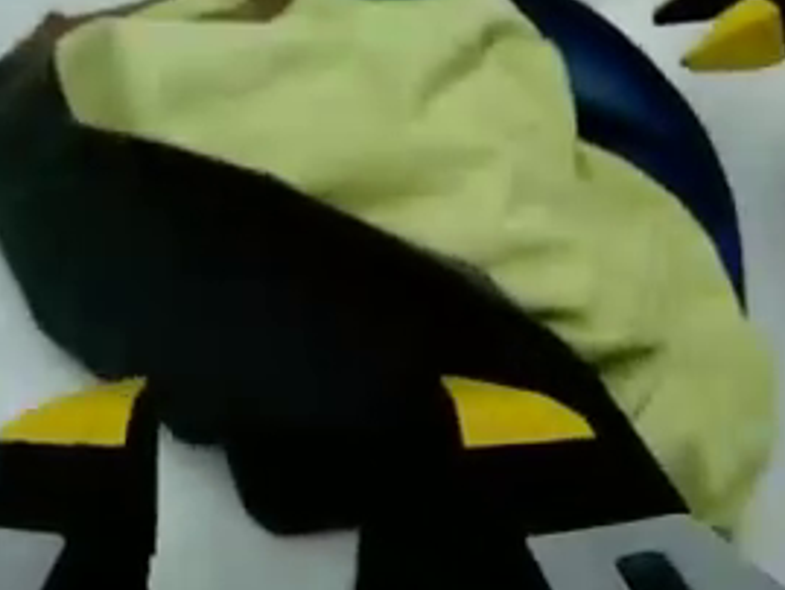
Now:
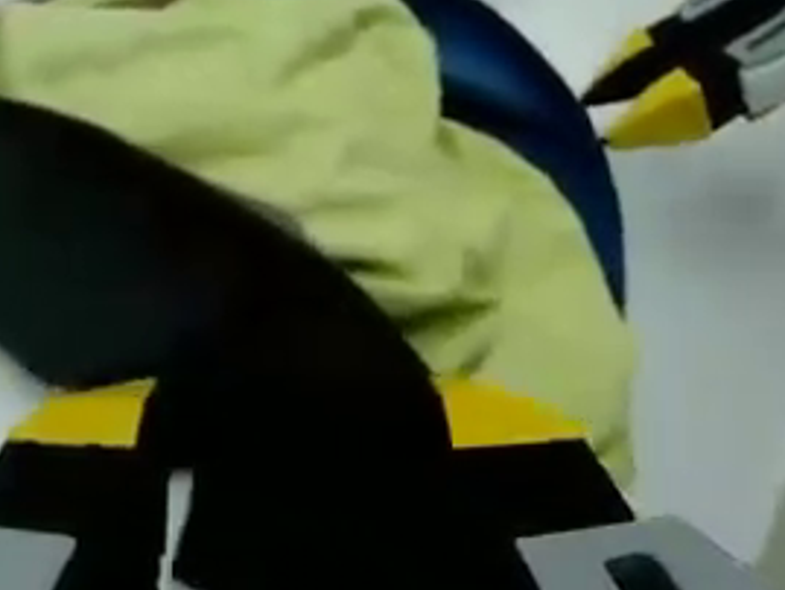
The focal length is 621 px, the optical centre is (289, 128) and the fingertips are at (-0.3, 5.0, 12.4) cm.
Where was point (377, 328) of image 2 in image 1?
[566, 372]
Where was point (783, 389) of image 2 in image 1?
out of view
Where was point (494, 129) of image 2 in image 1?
[623, 150]
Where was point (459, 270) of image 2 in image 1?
[630, 309]
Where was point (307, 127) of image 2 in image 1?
[453, 157]
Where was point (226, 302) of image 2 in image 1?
[387, 343]
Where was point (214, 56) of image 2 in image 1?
[340, 77]
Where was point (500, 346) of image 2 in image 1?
[661, 376]
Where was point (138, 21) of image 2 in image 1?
[251, 37]
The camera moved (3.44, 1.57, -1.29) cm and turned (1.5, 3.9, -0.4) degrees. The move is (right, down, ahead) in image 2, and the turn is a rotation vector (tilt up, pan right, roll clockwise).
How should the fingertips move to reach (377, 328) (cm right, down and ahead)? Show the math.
Same point in image 1: (566, 372)
Lens distortion: too large to triangulate
Depth ~ 13.4 cm
Right of the camera ~ 2.0 cm
Down from the camera ~ 4.5 cm
Offset = (right, down, depth) - fingertips = (2.0, 4.5, 13.4) - (-0.3, 5.0, 12.4) = (2.3, -0.5, 1.0) cm
Is that point where the fingertips would close? maybe
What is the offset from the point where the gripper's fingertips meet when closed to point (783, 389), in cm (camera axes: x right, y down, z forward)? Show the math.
Same point in image 1: out of view, so can't triangulate
Depth ~ 19.5 cm
Right of the camera ~ 22.4 cm
Down from the camera ~ 11.8 cm
Offset = (right, down, depth) - fingertips = (22.4, 11.8, 19.5) - (-0.3, 5.0, 12.4) = (22.7, 6.8, 7.1) cm
Is that point where the fingertips would close? no
